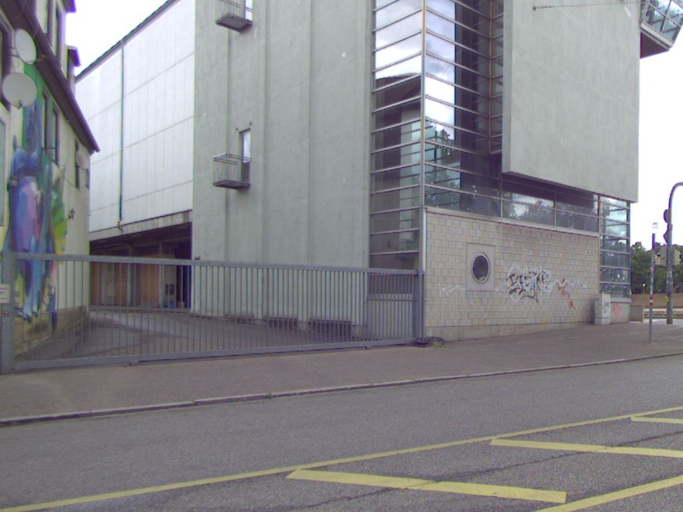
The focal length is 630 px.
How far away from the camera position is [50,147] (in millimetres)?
19008

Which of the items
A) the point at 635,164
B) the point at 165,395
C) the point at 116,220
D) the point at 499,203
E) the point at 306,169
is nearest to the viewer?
the point at 165,395

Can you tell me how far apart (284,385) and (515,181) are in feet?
43.4

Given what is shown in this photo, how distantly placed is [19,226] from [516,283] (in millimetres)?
13877

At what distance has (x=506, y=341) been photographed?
631 inches

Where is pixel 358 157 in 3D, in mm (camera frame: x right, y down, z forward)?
(587, -2884, 19423)

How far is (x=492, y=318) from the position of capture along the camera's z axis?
63.4ft

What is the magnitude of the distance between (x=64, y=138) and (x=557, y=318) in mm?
17275

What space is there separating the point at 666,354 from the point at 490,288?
6950 mm

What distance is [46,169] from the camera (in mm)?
17846

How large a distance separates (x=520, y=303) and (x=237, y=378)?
485 inches

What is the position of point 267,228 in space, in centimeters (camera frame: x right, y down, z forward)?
(-268, -96, 2384)

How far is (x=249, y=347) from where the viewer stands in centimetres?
1396

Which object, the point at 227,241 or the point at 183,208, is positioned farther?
the point at 183,208

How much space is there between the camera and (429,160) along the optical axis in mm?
17877

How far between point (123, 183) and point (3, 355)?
30.4 metres

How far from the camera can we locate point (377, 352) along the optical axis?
45.5ft

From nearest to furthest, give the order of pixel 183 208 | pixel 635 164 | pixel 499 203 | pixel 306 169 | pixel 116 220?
pixel 499 203 → pixel 306 169 → pixel 635 164 → pixel 183 208 → pixel 116 220

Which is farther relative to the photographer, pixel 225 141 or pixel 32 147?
pixel 225 141

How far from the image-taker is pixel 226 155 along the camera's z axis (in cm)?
2646

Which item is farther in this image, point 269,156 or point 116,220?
point 116,220

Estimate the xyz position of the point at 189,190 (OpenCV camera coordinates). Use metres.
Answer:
(-6.56, -2.72, 28.89)

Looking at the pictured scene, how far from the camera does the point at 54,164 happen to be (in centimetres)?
1927
